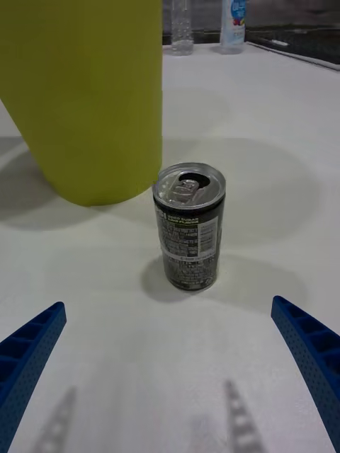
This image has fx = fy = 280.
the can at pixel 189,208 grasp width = 4.7 centimetres.
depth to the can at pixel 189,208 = 18.1 centimetres.
